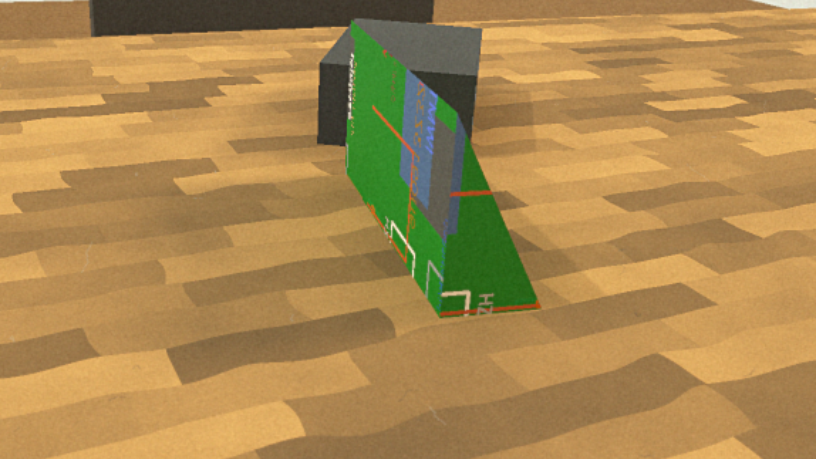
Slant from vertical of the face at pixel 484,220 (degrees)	0
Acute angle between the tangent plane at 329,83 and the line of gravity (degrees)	0
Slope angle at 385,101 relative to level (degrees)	90
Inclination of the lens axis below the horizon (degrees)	24
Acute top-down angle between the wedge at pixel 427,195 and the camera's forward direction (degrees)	18
